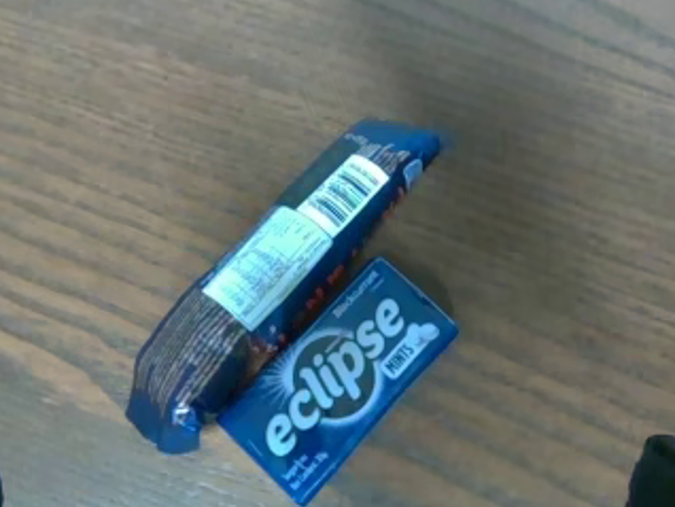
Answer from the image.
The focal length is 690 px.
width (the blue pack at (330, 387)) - 3.5 centimeters.
